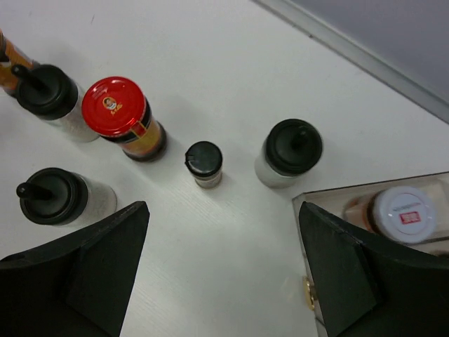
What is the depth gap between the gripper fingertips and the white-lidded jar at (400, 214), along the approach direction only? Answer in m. about 0.073 m
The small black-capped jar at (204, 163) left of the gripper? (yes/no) yes
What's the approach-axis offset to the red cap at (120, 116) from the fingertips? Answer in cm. about 13.9 cm
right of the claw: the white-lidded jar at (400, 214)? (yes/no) yes
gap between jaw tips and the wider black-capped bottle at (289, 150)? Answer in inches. about 6.6 in
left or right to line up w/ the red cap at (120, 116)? left
